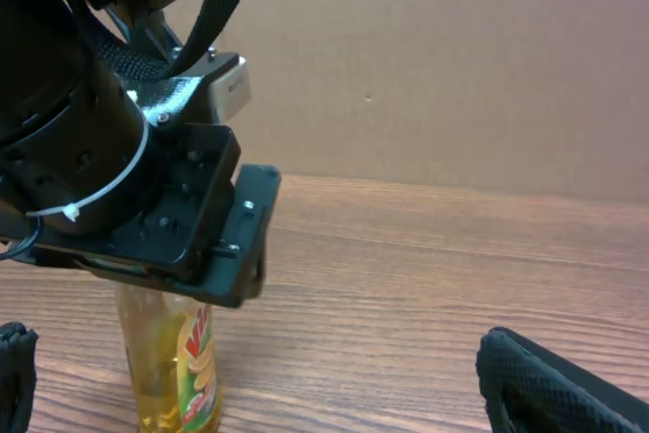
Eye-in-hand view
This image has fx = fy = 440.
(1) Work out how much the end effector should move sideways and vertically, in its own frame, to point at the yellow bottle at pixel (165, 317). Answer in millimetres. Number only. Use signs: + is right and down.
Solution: [-53, 82]
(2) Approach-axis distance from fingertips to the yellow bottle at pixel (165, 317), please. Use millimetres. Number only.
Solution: 103
